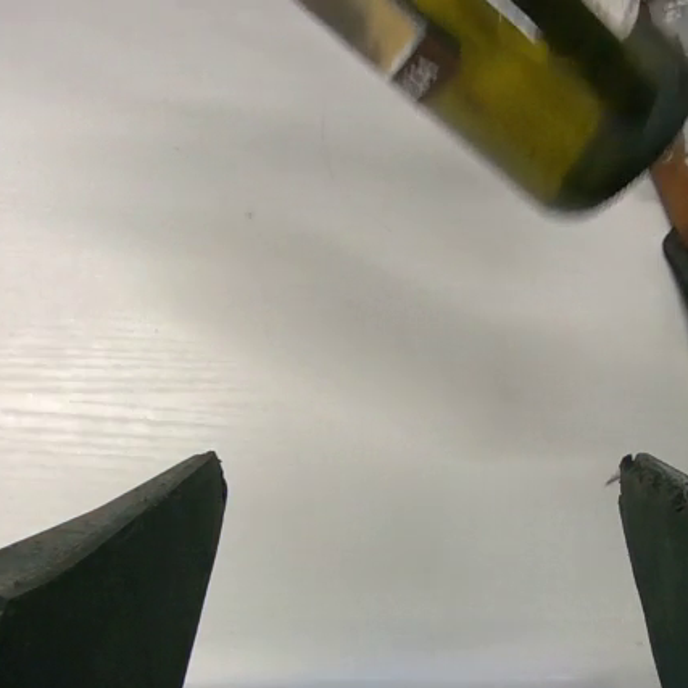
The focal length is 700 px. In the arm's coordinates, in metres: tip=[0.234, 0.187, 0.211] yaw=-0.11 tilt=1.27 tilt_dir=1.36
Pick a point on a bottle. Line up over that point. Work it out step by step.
Bottle: at (556, 87)
Where the gripper would land: (282, 569)
Gap right in the picture ≈ 0.052 m
Gap up in the picture ≈ 0.137 m
Picture right, in the arm's axes = (cos(yaw), sin(yaw)) = (cos(-0.11), sin(-0.11)) = (0.994, -0.110)
Picture up, in the arm's axes = (-sin(yaw), cos(yaw)) = (0.110, 0.994)
Move = gap right × picture right + gap up × picture up = 0.052 × (0.994, -0.110) + 0.137 × (0.110, 0.994) = (0.067, 0.130) m
New position = tip + move = (0.234, 0.187) + (0.067, 0.130) = (0.301, 0.317) m
Length of the move = √(0.067² + 0.130²) = 0.146 m
Lined up already (within 0.02 m)? 0.146 ≥ 0.02, so no
